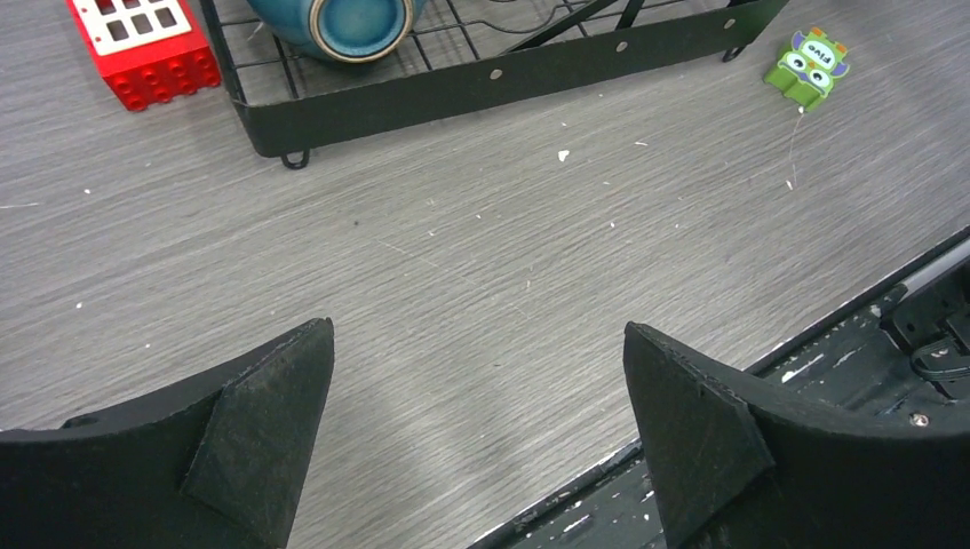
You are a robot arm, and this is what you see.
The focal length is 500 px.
Could you estimate how far the red block at (143, 37) is from the fingertips of the gripper (centimeters)? Answer: I'd put it at 30.7cm.
How far forward of the tool tip is the green toy at (810, 68), along the tool axis (centimeters)? Answer: 31.4cm along the approach axis.
In which direction and by how much should the end effector translate sideways to align with the green toy at (810, 68) (centimeters)? Answer: Estimate: 27.4cm to the right.
